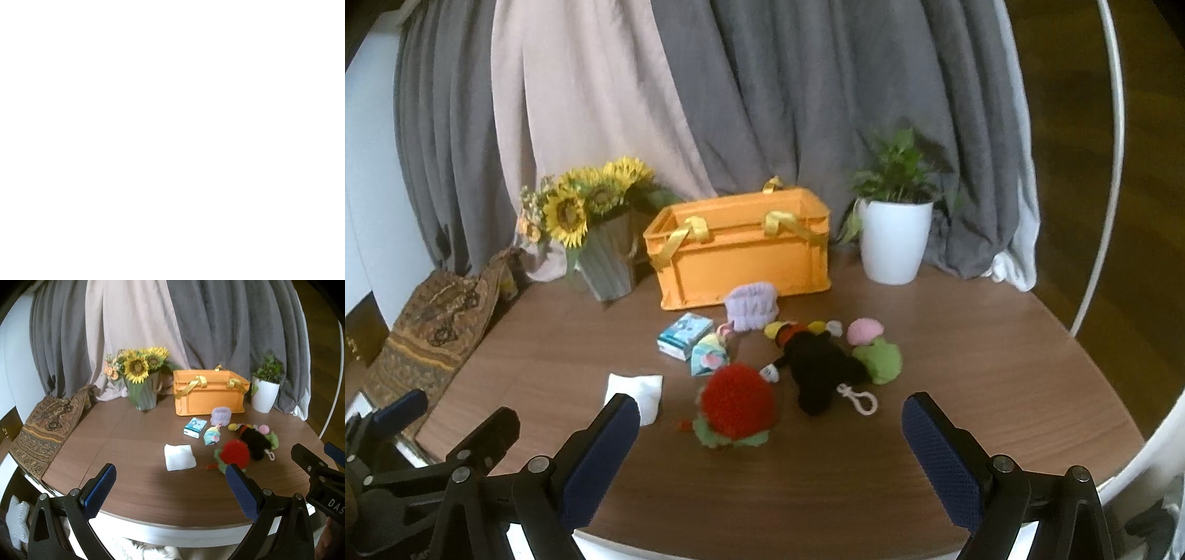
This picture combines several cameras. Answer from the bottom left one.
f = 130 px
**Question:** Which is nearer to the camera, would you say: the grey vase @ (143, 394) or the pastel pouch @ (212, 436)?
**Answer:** It looks like the pastel pouch is nearer.

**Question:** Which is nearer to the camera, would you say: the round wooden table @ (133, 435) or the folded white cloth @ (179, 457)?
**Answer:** It looks like the folded white cloth is nearer.

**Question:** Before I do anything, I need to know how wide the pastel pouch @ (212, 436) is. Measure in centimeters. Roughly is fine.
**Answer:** Close to 5 centimeters.

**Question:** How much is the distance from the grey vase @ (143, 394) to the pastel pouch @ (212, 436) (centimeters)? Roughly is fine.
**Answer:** Looks like 32 centimeters.

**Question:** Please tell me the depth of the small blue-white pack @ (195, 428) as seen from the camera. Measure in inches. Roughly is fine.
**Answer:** 16 inches, roughly.

